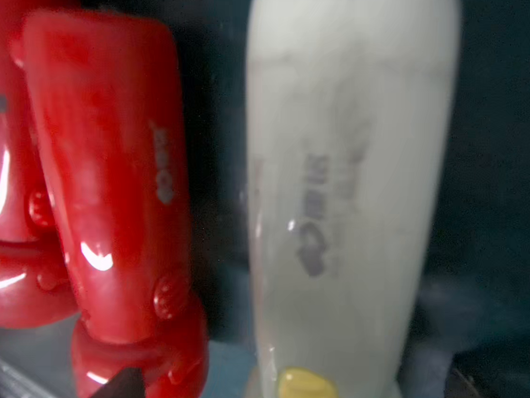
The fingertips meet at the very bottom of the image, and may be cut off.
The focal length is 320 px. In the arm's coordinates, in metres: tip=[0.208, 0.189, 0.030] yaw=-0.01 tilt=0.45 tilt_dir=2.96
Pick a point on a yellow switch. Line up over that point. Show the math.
Yellow switch: pixel (308, 394)
Going straight down, the gripper lands at: (291, 385)
Offset right in the picture ≈ 0.010 m
Offset up in the picture ≈ 0.014 m (measured in the arm's xy plane; from this camera angle, the point appears below the landing spot)
Picture right, in the arm's axes = (cos(yaw), sin(yaw)) = (cos(-0.01), sin(-0.01)) = (1.000, -0.010)
Picture up, in the arm's axes = (-sin(yaw), cos(yaw)) = (0.010, 1.000)
Move = offset right × picture right + offset up × picture up = 0.010 × (1.000, -0.010) + 0.014 × (0.010, 1.000) = (0.010, 0.014) m
Target = tip + move = (0.208, 0.189) + (0.010, 0.014) = (0.218, 0.203) m
Length of the move = √(0.010² + 0.014²) = 0.017 m
Lined up already (within 0.02 m)? 0.017 < 0.02, so yes
